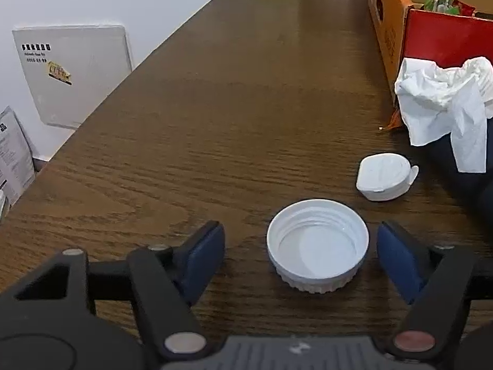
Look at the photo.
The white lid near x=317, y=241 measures four centimetres across.
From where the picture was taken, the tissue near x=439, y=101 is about nineteen centimetres away.
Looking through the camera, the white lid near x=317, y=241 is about sixteen centimetres away.
